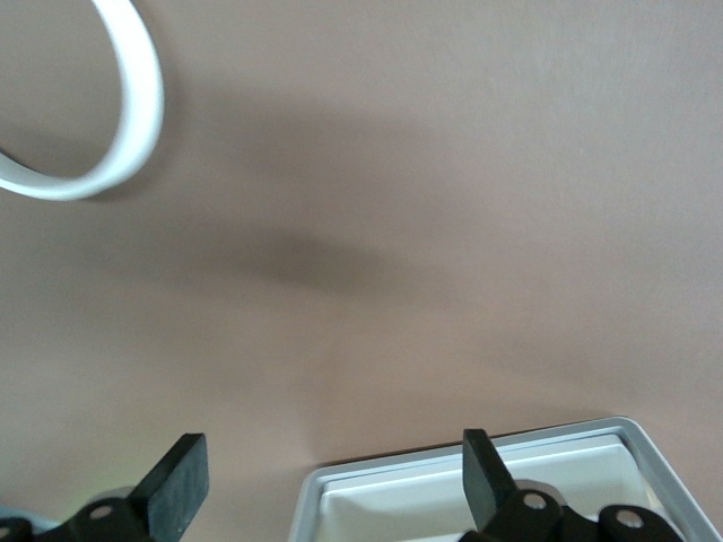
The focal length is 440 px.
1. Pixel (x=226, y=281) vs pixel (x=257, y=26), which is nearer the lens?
Pixel (x=257, y=26) is nearer the lens.
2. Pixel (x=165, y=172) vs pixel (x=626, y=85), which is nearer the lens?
Pixel (x=626, y=85) is nearer the lens.
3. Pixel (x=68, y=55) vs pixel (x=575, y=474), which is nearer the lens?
Pixel (x=68, y=55) is nearer the lens.
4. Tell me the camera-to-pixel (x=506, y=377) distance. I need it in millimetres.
Estimated at 345 millimetres.
